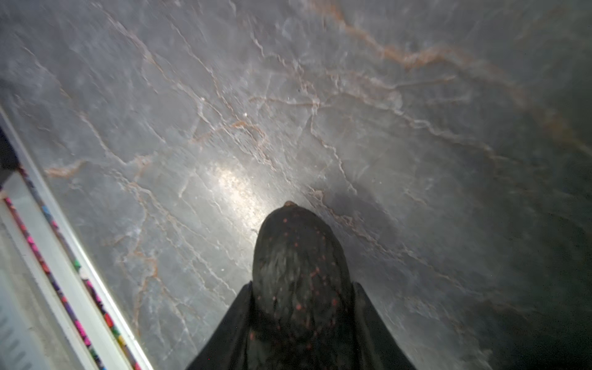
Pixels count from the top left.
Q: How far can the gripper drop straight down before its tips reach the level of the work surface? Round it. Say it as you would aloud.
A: four centimetres
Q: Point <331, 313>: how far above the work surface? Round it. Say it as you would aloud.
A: six centimetres
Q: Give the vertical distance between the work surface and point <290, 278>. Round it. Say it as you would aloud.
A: six centimetres
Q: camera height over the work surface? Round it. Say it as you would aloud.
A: thirteen centimetres
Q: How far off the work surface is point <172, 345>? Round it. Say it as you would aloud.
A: zero centimetres
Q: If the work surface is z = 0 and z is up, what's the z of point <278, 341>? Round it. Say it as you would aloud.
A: seven centimetres
